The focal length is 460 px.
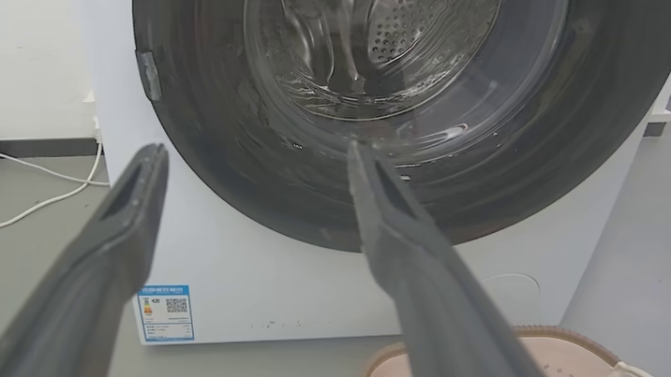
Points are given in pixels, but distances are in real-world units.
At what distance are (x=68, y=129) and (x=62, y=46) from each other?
9.44 inches

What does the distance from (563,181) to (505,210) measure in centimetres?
6.6

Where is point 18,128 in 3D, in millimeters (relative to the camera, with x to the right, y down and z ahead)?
(-826, -150, 1090)

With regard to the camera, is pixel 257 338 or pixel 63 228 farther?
pixel 63 228

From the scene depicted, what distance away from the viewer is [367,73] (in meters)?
0.518

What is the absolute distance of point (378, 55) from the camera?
1.676 ft

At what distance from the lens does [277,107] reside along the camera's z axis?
1.576 ft

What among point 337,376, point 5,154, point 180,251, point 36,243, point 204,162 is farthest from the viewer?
point 5,154

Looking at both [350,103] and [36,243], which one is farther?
[36,243]

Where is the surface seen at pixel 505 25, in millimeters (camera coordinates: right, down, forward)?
(180, -173, 496)

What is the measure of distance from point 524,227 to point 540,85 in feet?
0.717

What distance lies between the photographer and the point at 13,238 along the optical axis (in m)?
0.884

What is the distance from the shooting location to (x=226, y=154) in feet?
1.534

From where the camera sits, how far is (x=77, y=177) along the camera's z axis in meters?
1.082

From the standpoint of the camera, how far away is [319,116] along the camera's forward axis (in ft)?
1.682

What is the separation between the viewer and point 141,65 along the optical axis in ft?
1.283

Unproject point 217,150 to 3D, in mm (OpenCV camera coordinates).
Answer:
(-120, -39, 462)

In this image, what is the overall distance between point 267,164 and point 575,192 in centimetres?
39.3

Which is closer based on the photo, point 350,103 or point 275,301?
point 350,103

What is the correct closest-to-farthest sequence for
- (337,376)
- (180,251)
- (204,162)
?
1. (204,162)
2. (180,251)
3. (337,376)

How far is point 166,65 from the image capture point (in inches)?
15.78

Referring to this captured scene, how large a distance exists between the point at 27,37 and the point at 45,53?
5.2 centimetres

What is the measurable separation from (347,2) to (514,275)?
17.71 inches
